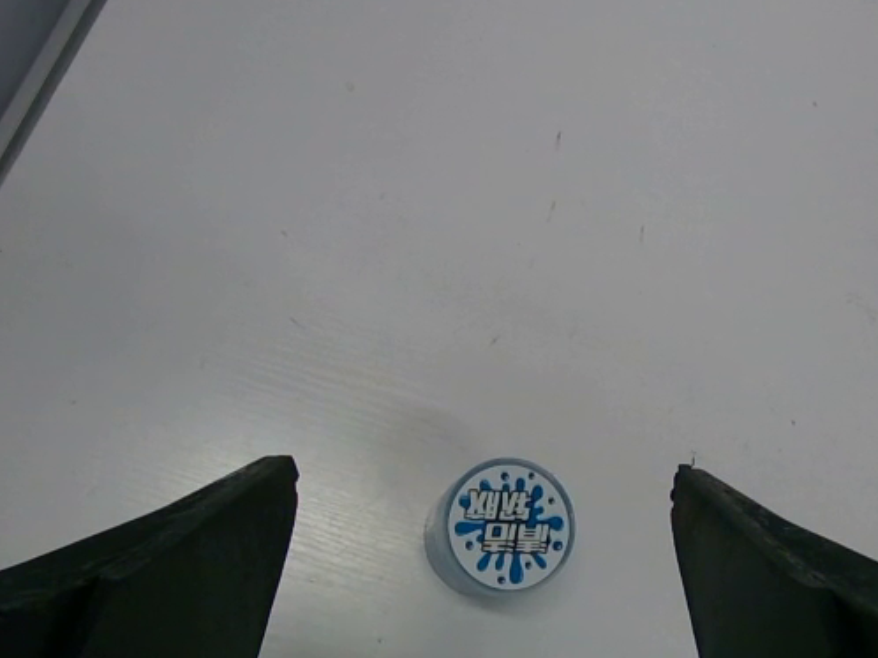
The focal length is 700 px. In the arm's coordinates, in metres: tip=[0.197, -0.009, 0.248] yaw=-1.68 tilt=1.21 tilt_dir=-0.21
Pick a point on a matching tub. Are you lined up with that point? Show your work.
Matching tub: at (505, 528)
Spot straight below the gripper: (385, 565)
Offset right in the picture ≈ 0.049 m
Offset up in the picture ≈ 0.013 m
Picture right, in the arm's axes = (cos(yaw), sin(yaw)) = (cos(-1.68), sin(-1.68)) = (-0.109, -0.994)
Picture up, in the arm's axes = (-sin(yaw), cos(yaw)) = (0.994, -0.109)
Move = offset right * picture right + offset up * picture up = 0.049 * (-0.109, -0.994) + 0.013 * (0.994, -0.109) = (0.008, -0.050) m
Goal = tip + move = (0.197, -0.009) + (0.008, -0.050) = (0.205, -0.059) m
Length of the move = sqrt(0.008^2 + (-0.050)^2) = 0.051 m
Lined up (within 0.02 m)? 0.051 >= 0.02, so no
